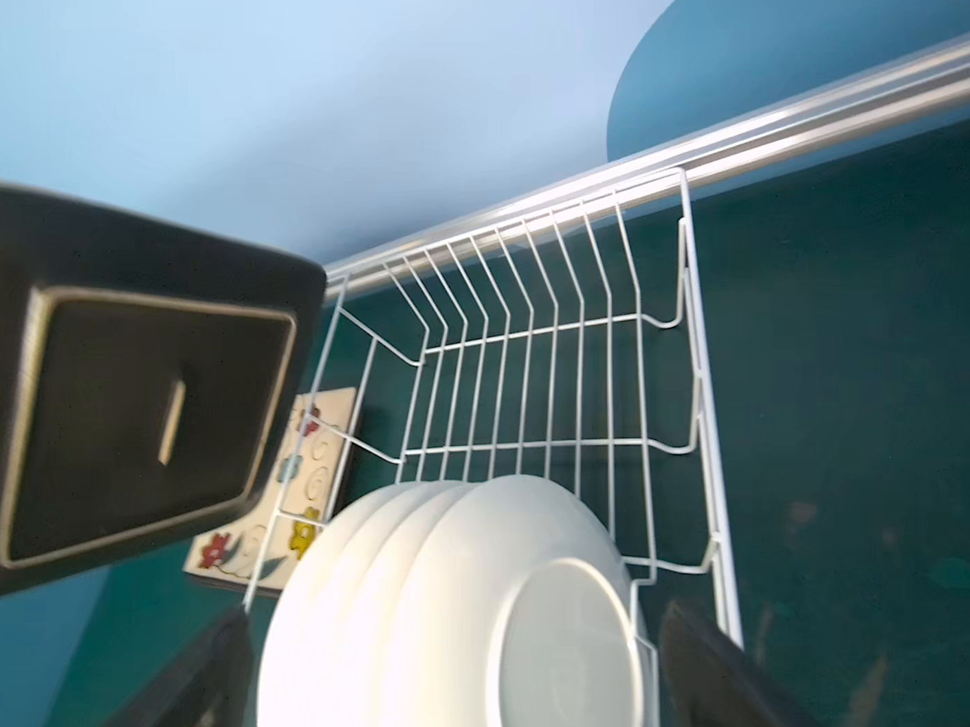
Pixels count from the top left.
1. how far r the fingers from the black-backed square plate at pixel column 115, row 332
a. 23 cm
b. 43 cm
a. 23 cm
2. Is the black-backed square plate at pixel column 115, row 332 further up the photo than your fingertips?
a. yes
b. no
a. yes
